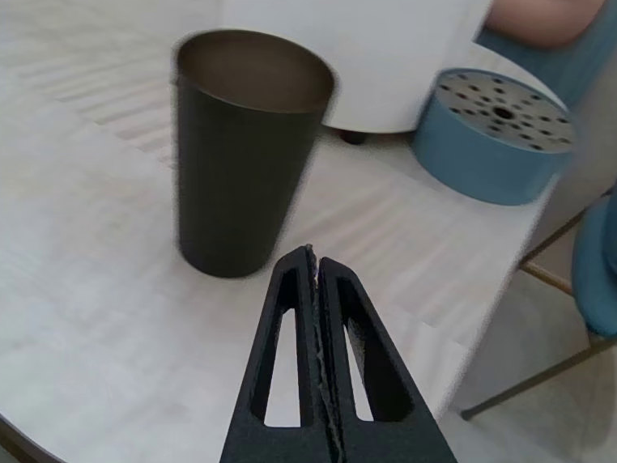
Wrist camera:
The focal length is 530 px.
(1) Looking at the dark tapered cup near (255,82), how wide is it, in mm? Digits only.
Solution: 67
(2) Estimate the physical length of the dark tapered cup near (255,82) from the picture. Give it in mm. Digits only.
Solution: 130
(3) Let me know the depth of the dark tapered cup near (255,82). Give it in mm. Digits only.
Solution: 283
